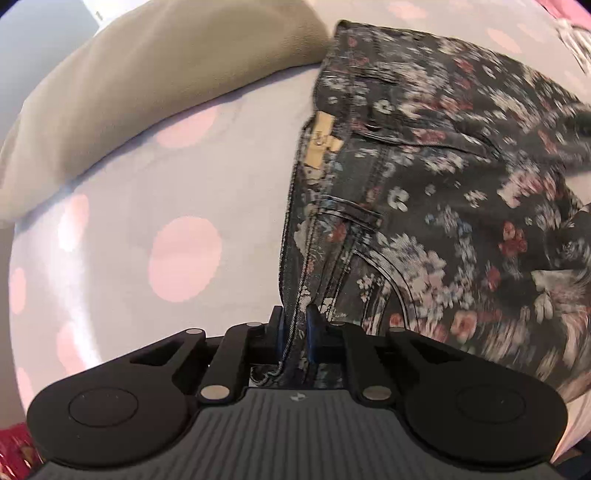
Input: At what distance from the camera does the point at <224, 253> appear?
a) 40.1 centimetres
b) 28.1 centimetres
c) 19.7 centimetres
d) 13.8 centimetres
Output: c
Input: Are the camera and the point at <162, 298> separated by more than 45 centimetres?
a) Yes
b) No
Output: b
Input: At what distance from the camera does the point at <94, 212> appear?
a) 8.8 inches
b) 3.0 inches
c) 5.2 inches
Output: a
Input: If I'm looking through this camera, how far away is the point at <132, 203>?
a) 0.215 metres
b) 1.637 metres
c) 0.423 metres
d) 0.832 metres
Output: a
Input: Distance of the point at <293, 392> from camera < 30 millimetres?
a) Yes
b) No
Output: b
